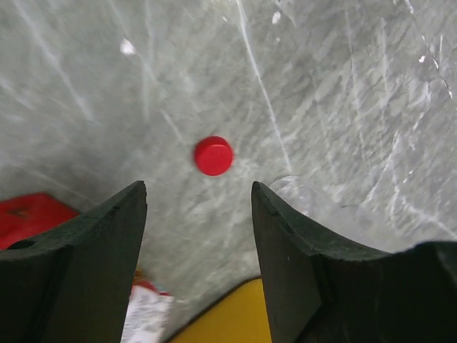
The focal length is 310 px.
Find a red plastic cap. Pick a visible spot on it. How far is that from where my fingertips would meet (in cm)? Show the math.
Where the fingertips would meet: pixel (197, 189), depth ≈ 14.9 cm
Red plastic cap: pixel (214, 153), depth ≈ 24.8 cm
Forward = object depth − fingertip depth = 24.8 − 14.9 = 9.9 cm
Right of the fingertips ≈ 1.0 cm
Down from the fingertips ≈ -1.6 cm
Total distance = √(forward² + right² + down²) = √(9.9² + 1.0² + (-1.6)²) = 10.1 cm
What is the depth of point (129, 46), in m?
0.21
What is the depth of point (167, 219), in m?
0.28
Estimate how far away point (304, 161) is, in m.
0.29
